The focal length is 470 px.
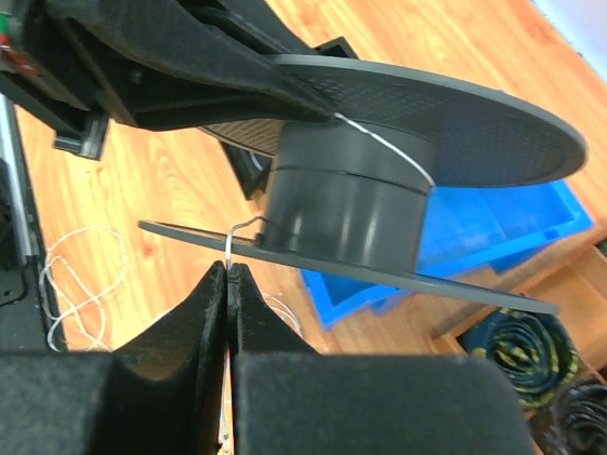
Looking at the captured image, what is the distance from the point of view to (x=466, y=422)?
3.3cm

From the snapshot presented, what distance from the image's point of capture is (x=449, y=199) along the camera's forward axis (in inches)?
21.52

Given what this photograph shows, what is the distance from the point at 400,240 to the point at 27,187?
20.68 inches

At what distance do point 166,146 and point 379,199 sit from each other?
1.425 feet

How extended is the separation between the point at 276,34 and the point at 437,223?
41.8 cm

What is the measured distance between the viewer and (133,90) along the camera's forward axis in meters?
0.148

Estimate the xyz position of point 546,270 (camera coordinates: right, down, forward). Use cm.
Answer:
(22.8, 4.1, 46.9)

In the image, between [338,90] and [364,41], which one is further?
[364,41]

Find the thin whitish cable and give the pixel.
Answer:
(390, 145)

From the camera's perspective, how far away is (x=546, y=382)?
1.420 feet

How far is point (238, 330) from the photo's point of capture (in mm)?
90

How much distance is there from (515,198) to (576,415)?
201mm

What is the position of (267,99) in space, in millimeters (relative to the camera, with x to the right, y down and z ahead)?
(-13, -47, 170)

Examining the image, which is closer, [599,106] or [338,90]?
[338,90]

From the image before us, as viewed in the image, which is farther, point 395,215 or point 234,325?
point 395,215

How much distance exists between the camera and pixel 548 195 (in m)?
0.441

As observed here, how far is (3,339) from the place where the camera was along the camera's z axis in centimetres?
48.4

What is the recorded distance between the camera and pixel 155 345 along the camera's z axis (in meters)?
0.079
